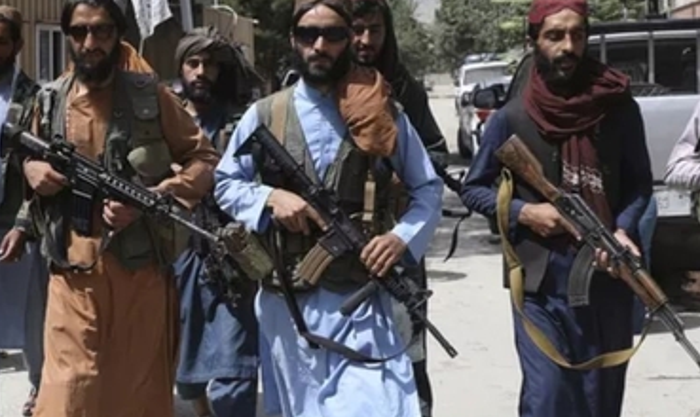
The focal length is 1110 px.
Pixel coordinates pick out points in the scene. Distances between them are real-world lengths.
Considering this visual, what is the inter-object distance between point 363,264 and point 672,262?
501 centimetres

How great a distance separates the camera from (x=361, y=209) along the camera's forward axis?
3688 mm

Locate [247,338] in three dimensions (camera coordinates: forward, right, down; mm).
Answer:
(4431, -410, 512)

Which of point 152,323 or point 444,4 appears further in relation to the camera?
point 444,4

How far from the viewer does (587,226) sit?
12.0 feet

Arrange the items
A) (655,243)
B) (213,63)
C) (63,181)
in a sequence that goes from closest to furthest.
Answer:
(63,181)
(213,63)
(655,243)

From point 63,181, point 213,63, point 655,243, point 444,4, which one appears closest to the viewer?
point 63,181

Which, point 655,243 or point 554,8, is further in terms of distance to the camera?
point 655,243

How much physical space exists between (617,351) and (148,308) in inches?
62.3

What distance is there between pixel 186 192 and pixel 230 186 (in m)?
0.15

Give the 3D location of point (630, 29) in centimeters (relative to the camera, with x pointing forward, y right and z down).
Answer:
(837, 205, -133)

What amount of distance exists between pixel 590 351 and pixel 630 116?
2.60 feet

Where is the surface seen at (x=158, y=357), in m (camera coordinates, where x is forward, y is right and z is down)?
(3.76, -0.65, 0.50)

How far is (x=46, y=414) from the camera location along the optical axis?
356 centimetres

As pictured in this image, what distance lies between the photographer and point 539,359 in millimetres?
3749

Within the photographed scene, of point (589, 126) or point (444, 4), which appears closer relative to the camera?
point (589, 126)

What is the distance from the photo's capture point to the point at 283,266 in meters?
3.65

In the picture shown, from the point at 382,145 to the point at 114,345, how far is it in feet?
3.62

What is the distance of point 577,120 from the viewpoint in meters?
3.75

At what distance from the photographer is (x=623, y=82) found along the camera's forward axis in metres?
3.80

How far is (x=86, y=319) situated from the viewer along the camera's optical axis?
358 cm

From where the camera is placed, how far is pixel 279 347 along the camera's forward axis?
12.2 ft

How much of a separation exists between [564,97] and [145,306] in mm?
1564
